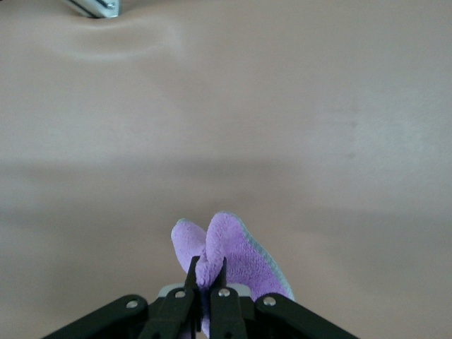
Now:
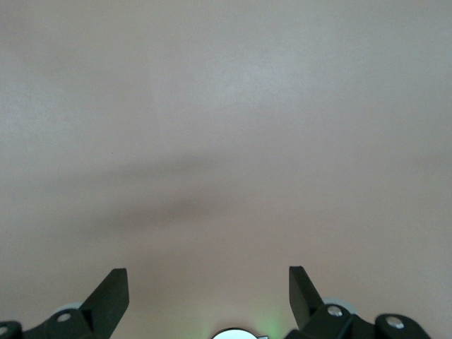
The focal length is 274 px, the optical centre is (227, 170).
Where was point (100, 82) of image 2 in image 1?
[278, 176]
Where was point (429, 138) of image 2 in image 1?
out of view
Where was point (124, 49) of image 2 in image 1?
[322, 140]
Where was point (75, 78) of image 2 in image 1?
[248, 164]
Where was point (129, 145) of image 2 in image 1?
[293, 262]
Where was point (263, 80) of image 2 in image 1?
out of view
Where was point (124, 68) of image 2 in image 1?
[315, 163]
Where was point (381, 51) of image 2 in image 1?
out of view
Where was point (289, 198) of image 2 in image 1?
out of view
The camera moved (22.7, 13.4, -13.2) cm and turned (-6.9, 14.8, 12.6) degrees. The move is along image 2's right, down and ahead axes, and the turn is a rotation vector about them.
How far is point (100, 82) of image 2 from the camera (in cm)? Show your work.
Same point in image 1: (278, 176)
Lens distortion: small
Without the rotation = (278, 176) rotated by (6.9, -14.8, -12.6) degrees = (204, 140)
Parallax in x = 204 - 100 = 104 px
Pixels from centre = 204 - 227 = -23 px
Depth = (focal length × move right - pixels from centre × move ahead) / parallax = (274 × 22.7 - (-23) × (-13.2)) / 104 = (6219.8 - 303.6) / 104 = 5916.2 / 104 = 56.9 cm
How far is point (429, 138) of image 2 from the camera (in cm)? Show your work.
Same point in image 1: out of view, so can't triangulate
Estimated depth ≈ 62.3 cm
